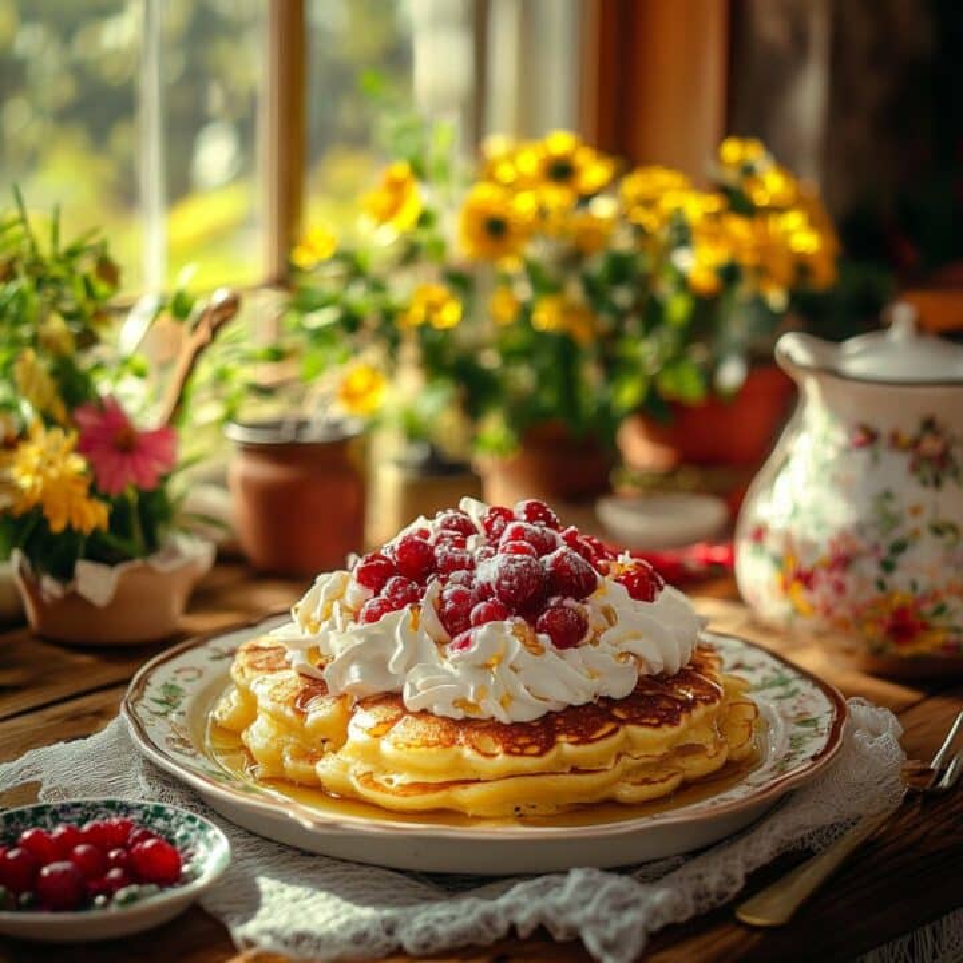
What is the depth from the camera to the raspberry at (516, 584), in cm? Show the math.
Edges: (519, 554), (519, 613)
Real size across the line of sight ≈ 2.3 cm
Size in the image = 613 − 554 = 59 px
Focal length ≈ 2240 px
Distance = focal length × real size / size in the image = 2240 × 2.3 / 59 = 87.3 cm
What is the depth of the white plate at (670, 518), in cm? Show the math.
Edges: (595, 515), (728, 515)
Real size across the line of sight ≈ 7.7 cm
Size in the image = 728 − 595 = 133 px
Distance = focal length × real size / size in the image = 2240 × 7.7 / 133 = 129.7 cm
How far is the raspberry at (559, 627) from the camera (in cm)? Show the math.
Edges: (536, 624), (588, 624)
Real size across the line of sight ≈ 2.0 cm
Size in the image = 588 − 536 = 52 px
Distance = focal length × real size / size in the image = 2240 × 2.0 / 52 = 86.2 cm
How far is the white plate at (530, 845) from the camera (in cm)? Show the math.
Edges: (120, 714), (845, 737)
Real size across the line of sight ≈ 26.7 cm
Size in the image = √((845 − 120)² + (737 − 714)²) = 725 px
Distance = focal length × real size / size in the image = 2240 × 26.7 / 725 = 82.5 cm
